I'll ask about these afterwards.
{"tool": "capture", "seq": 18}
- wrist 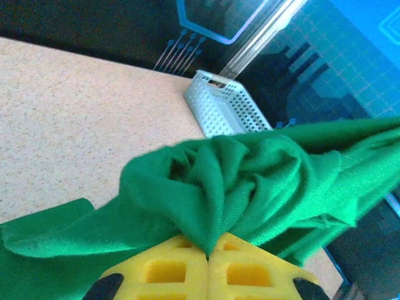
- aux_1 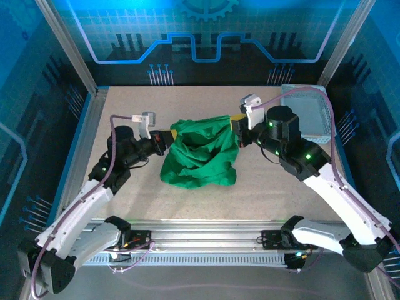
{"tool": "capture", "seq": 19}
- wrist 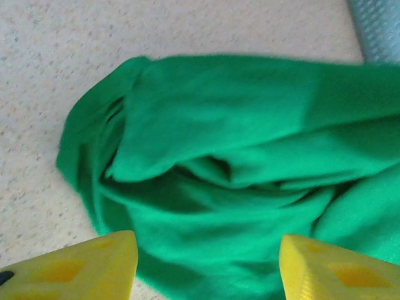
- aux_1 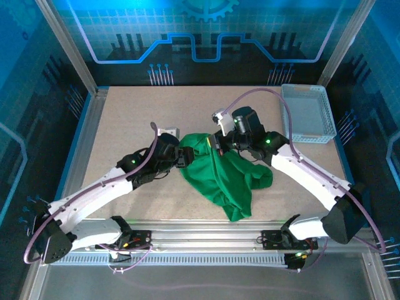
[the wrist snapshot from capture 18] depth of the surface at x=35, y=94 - 446 mm.
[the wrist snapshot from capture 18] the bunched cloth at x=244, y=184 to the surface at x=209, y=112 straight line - 591 mm.
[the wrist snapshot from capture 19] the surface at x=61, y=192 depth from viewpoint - 250 mm.
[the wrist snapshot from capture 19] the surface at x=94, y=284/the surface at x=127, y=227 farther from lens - The surface at x=127, y=227.
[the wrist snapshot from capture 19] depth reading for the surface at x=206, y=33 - 367 mm.
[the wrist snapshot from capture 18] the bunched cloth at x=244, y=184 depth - 90 mm.
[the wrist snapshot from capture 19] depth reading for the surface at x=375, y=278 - 64 mm.
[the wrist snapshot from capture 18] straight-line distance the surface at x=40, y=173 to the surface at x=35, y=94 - 155 mm.
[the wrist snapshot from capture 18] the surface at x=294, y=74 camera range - 785 mm.
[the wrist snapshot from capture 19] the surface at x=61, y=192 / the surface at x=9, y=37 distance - 168 mm.
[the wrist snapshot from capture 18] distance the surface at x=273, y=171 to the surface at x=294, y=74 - 768 mm.
